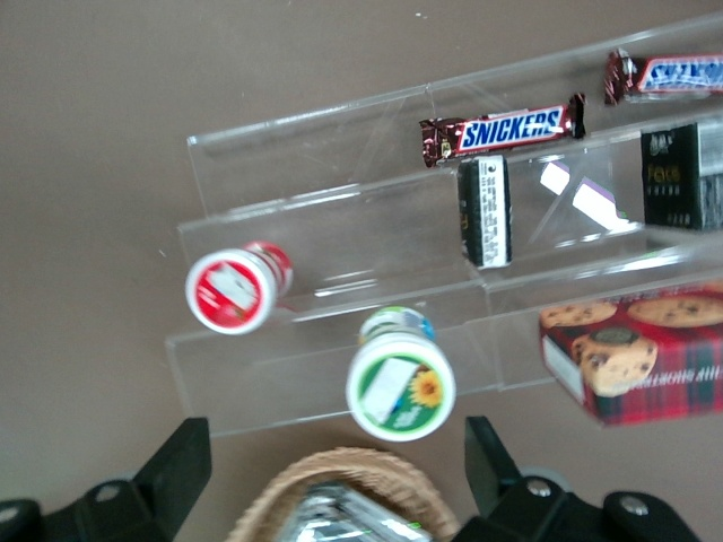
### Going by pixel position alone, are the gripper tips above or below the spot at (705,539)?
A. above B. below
A

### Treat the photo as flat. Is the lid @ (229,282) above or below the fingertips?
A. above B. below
A

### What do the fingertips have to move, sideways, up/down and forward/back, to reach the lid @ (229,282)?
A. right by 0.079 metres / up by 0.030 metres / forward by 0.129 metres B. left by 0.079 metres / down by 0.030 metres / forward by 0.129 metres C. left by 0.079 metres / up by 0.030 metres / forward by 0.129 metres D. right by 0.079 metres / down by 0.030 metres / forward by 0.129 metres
C

